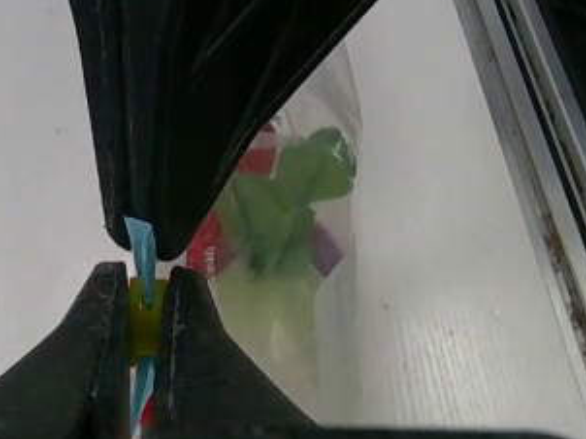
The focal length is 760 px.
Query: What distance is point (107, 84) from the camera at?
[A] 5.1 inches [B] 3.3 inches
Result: A
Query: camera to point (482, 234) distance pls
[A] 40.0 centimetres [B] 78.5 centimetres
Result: A
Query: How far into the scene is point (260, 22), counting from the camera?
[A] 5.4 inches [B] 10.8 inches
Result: A
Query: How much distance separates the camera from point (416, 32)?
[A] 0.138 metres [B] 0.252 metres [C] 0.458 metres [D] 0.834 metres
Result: C
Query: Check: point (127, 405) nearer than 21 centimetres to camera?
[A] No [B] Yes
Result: B
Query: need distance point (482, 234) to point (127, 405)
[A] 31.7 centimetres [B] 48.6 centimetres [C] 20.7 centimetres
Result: A
